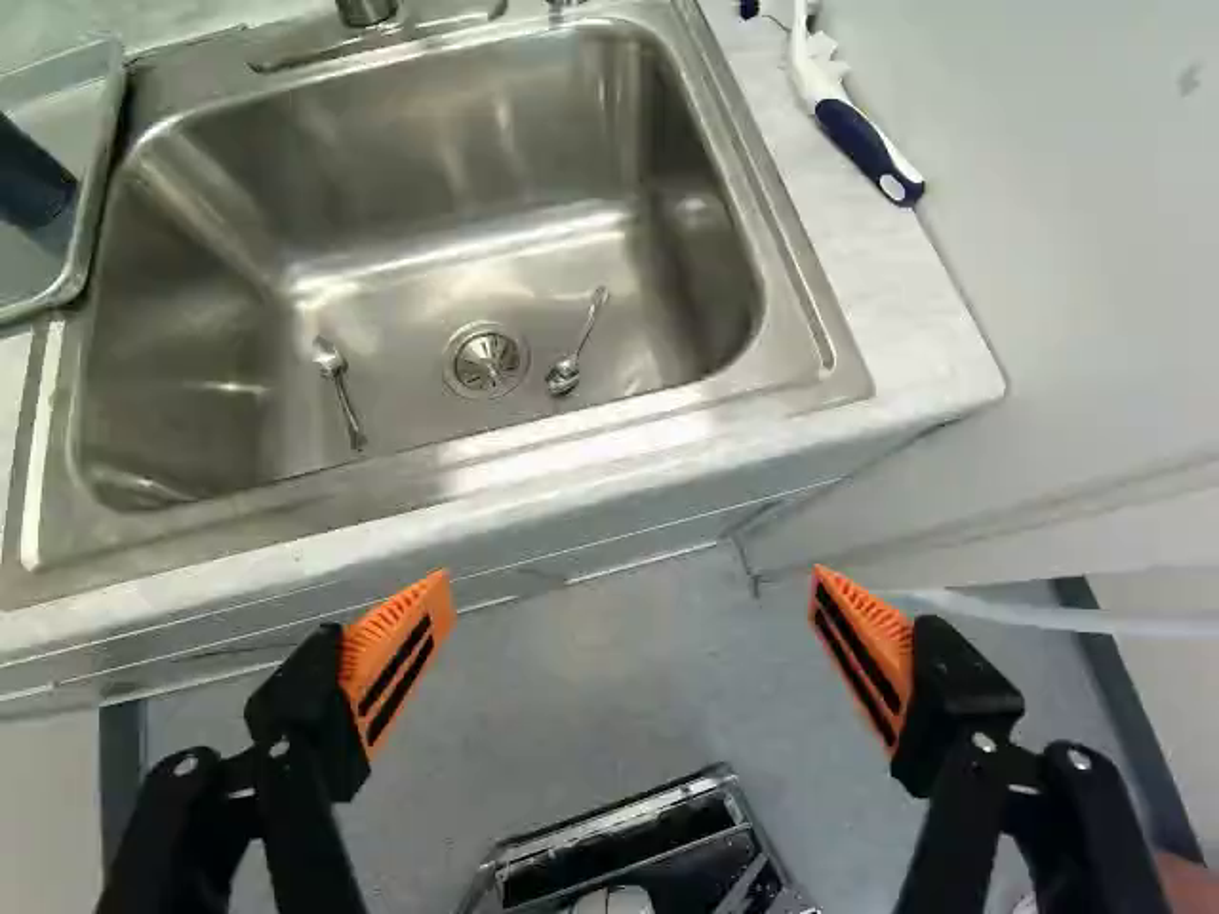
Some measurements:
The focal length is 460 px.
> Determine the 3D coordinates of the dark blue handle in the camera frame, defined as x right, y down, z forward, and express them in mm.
(171, -284, 360)
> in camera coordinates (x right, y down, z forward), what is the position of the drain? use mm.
(-178, -147, 571)
